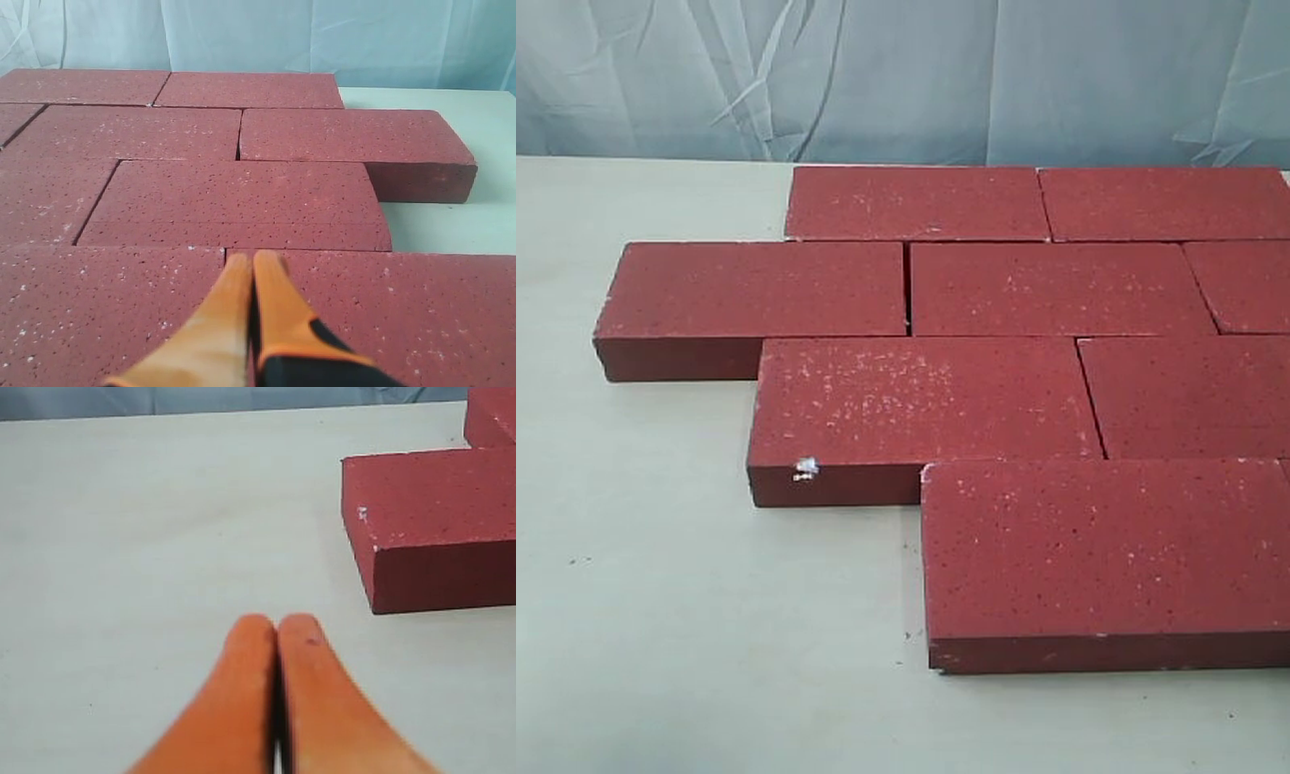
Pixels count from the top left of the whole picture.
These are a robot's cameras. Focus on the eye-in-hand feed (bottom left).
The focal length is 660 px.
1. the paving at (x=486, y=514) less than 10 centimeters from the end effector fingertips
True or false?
False.
